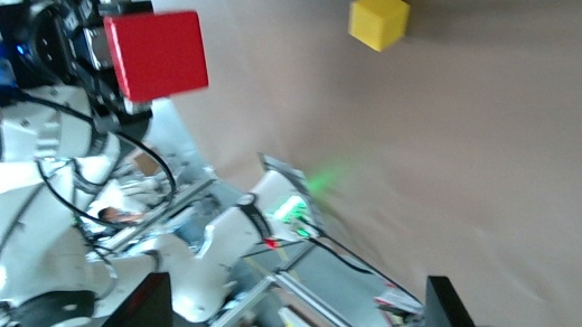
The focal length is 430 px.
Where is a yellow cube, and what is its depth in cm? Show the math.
Location: (379, 20)
Endpoints: (350, 3), (404, 34)
Apparent size = sqrt((404 - 350)**2 + (34 - 3)**2) = 62 px
Physical size ~ 8.0 cm
Depth = focal length * physical size / apparent size = 430 * 8.0 / 62 = 55.5 cm
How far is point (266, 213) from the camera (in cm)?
111.3
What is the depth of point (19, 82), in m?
0.32
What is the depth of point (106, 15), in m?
0.31
